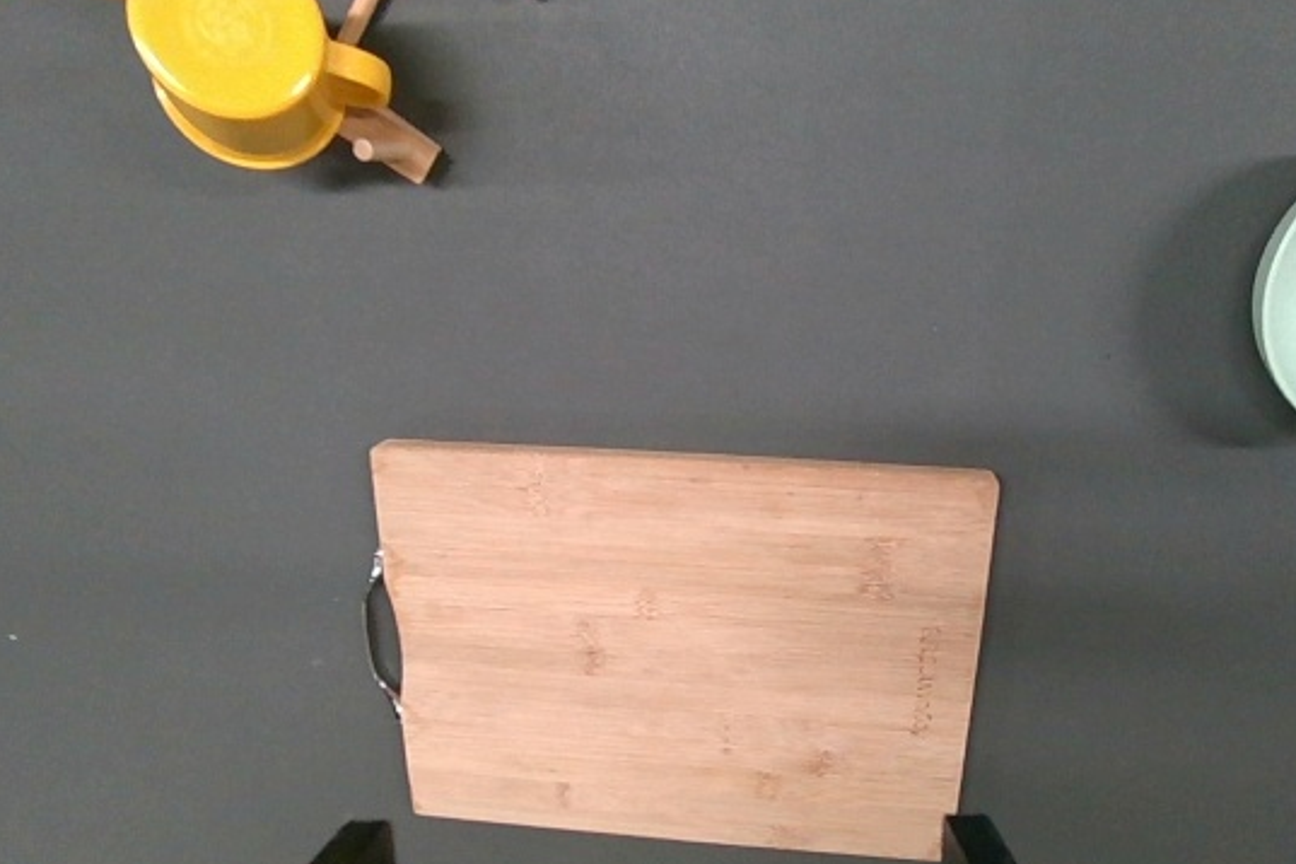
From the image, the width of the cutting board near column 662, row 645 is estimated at 0.327 m.
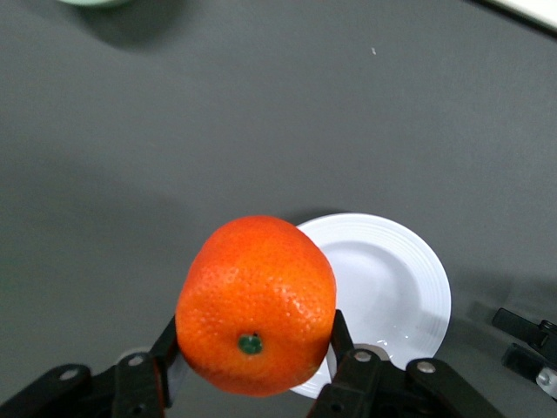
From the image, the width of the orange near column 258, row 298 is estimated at 0.058 m.
